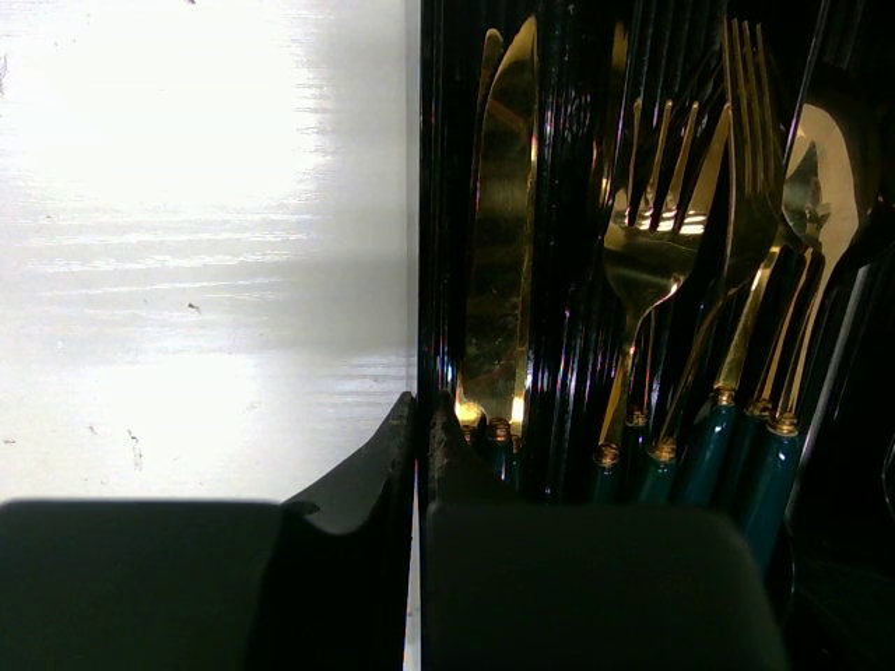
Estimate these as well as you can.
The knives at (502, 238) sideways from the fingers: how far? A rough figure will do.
2 centimeters to the right
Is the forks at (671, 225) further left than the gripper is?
No
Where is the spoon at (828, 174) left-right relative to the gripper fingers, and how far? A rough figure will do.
11 centimeters to the right
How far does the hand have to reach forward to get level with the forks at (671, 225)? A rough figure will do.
3 centimeters
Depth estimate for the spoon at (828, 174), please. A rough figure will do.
14 centimeters
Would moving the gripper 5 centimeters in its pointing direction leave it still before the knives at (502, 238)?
No
